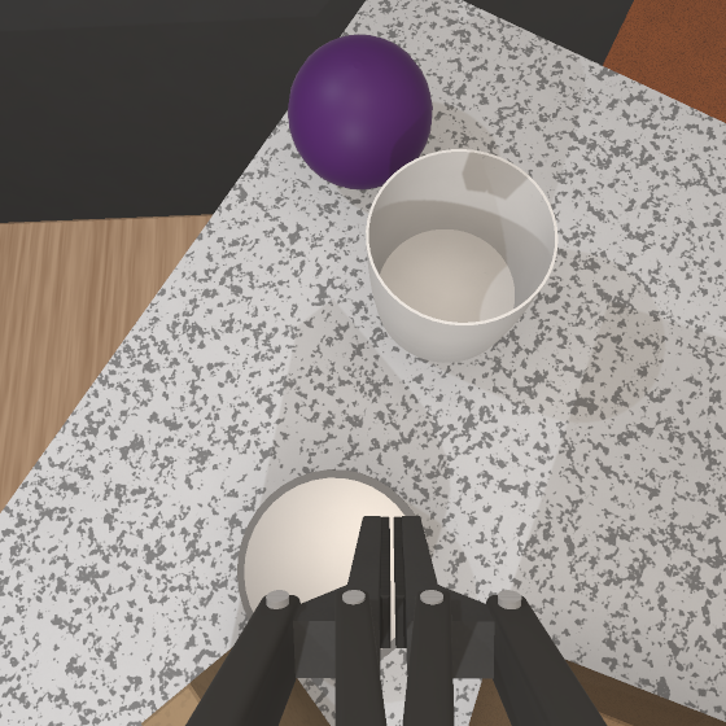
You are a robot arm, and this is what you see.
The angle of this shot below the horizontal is 76 degrees.
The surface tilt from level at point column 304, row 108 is 52 degrees.
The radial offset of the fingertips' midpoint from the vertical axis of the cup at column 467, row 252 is 12 centimeters.
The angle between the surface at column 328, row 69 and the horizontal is 23 degrees.
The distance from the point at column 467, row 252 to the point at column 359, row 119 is 9 centimeters.
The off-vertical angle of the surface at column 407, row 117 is 38 degrees.
